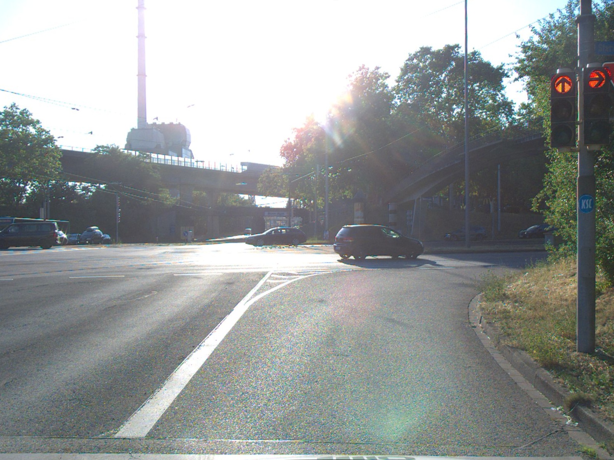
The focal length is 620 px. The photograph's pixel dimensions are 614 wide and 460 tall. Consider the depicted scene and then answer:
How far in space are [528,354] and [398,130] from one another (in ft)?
233

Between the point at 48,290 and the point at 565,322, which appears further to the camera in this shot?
the point at 48,290

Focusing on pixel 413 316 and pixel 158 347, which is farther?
pixel 413 316

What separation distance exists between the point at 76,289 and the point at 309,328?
25.9 ft

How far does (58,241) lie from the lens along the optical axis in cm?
4886

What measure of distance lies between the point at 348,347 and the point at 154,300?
20.4ft

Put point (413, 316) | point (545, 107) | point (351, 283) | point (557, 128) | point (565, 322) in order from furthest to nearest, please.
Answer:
point (351, 283), point (545, 107), point (413, 316), point (565, 322), point (557, 128)

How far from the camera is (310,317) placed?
1024 centimetres

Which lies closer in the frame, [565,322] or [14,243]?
[565,322]

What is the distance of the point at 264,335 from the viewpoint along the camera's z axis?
8652 millimetres

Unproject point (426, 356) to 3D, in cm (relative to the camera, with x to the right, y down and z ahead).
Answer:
(144, 145, 741)

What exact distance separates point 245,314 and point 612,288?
6251 mm

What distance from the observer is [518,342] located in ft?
24.5

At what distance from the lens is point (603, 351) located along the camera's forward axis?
6.78 m

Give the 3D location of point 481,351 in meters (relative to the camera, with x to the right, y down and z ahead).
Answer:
(2.19, 1.46, 7.72)

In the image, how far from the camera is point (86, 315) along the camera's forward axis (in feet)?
35.6

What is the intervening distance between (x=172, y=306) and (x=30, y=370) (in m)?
5.18

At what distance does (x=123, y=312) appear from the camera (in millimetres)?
11024

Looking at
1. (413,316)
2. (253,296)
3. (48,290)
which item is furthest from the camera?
(48,290)

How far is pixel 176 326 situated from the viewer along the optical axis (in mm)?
9692

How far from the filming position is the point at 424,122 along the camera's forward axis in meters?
72.5

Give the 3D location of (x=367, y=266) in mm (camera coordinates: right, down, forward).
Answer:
(2240, 1291, 23013)

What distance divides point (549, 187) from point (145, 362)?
910 centimetres
